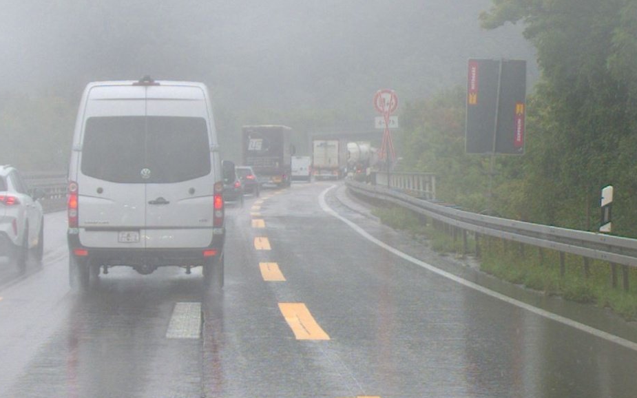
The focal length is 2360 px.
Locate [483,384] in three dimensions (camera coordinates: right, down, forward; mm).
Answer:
(4769, 5353, 68720)

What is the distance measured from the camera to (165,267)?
28562mm

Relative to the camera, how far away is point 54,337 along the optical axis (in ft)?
93.3

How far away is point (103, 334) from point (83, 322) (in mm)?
288

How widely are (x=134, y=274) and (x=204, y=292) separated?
91 cm

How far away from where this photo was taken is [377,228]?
6920cm

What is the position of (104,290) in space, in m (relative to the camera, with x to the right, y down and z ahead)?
(-2.60, 1.10, 28.62)

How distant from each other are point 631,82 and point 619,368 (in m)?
21.4

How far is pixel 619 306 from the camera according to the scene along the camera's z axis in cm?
2718

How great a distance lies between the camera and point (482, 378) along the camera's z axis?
68.8 metres

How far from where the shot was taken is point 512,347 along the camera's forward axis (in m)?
68.8

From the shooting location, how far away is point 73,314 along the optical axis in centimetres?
2847

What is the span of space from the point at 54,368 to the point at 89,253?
4.74 ft

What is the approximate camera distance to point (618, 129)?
53.6 m

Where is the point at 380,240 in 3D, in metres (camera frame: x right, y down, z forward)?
(1.81, 1.21, 69.00)

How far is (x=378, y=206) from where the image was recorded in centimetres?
6914

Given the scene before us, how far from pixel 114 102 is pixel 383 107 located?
40.7m

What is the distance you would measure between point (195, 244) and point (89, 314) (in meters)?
1.54
